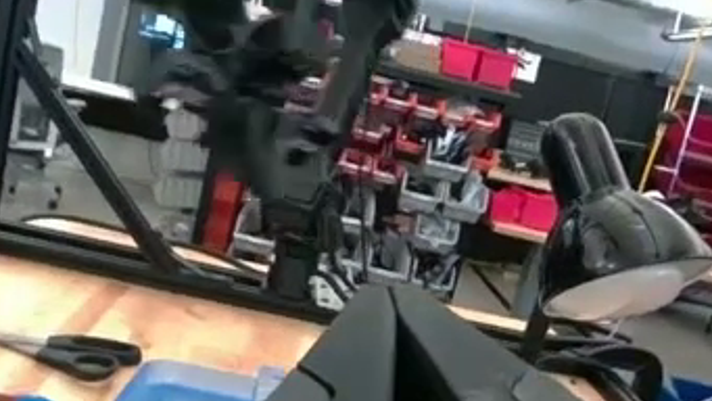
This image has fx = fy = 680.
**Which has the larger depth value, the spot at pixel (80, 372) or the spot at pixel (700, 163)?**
Measured from the camera, the farther of the spot at pixel (80, 372) and the spot at pixel (700, 163) is the spot at pixel (700, 163).

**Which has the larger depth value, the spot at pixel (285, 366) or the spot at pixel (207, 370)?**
Measured from the camera, the farther of the spot at pixel (285, 366) and the spot at pixel (207, 370) is the spot at pixel (285, 366).

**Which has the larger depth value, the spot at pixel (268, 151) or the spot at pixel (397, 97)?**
Measured from the camera, the farther of the spot at pixel (268, 151) and the spot at pixel (397, 97) is the spot at pixel (397, 97).

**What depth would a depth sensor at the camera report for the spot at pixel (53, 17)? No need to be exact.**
The spot at pixel (53, 17) lies at roughly 4.38 m from the camera.

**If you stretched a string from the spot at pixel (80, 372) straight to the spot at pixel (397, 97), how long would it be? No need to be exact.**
The direct distance between the spot at pixel (80, 372) and the spot at pixel (397, 97) works out to 1.91 m.

